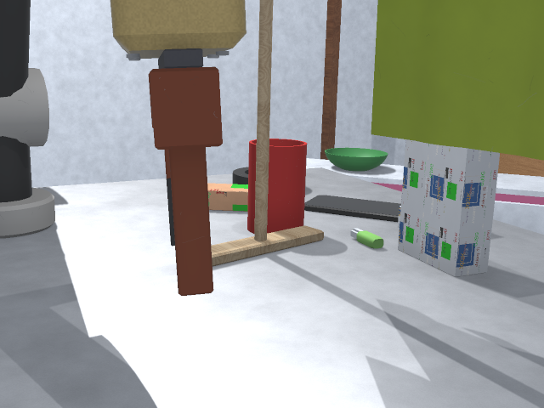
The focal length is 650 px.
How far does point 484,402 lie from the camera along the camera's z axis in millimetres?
396

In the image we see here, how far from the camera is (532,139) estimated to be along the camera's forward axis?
1.508 ft

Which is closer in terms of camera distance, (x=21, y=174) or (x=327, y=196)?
(x=21, y=174)

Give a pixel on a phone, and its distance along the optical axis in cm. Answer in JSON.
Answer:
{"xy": [354, 207], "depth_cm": 85.4}

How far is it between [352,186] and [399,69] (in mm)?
500

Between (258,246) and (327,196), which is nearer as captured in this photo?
(258,246)

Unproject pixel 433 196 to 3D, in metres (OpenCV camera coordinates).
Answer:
(0.159, -0.007, 0.640)

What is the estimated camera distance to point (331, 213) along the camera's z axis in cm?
85.2

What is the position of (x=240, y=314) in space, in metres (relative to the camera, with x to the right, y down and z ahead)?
(-0.025, 0.088, 0.520)

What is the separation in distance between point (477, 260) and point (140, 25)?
49.7 cm

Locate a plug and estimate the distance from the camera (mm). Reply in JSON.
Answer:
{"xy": [367, 238], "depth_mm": 707}

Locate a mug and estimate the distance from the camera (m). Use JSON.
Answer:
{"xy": [280, 184], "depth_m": 0.725}

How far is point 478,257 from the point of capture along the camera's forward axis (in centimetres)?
62.6

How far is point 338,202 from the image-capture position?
34.67 inches

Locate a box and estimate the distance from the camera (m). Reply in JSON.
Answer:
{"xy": [448, 206], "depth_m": 0.621}

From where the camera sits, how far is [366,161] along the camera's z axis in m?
1.88

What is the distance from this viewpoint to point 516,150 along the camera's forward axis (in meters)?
0.47

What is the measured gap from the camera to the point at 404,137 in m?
0.55

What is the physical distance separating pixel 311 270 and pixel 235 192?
0.811 ft

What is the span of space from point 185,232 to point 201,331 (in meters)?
0.27
